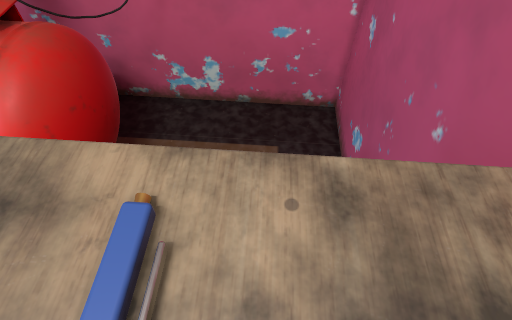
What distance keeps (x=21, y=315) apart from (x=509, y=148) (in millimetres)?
574

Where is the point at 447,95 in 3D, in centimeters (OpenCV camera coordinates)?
(36.8, -12.4, 62.1)

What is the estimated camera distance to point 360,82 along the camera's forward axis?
47.81 inches

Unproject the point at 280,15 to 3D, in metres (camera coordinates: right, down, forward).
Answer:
(0.097, -0.575, 1.287)

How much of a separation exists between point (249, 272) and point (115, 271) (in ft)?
0.275

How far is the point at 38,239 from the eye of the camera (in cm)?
22.8

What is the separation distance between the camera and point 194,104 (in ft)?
5.365

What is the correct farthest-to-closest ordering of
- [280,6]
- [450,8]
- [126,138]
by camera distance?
[126,138] → [280,6] → [450,8]

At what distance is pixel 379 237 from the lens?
9.22 inches

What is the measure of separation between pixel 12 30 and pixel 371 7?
109.6cm

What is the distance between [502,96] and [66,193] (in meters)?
0.569

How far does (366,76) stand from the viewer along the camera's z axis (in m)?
1.144

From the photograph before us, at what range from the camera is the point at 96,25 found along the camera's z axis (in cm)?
137.2

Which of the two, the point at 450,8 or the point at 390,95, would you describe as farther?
the point at 390,95

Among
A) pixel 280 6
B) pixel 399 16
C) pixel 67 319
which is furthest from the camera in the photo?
pixel 280 6

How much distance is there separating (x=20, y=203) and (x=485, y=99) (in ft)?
2.027

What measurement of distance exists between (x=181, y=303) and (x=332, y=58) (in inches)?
54.63

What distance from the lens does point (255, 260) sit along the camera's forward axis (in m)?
0.222

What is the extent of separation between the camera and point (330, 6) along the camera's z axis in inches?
49.07

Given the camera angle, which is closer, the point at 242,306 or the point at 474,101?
the point at 242,306

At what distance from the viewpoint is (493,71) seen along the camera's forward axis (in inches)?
19.61

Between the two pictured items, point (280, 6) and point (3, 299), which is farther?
point (280, 6)

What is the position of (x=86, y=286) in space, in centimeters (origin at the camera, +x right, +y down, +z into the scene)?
(-10.9, 8.2, 20.9)
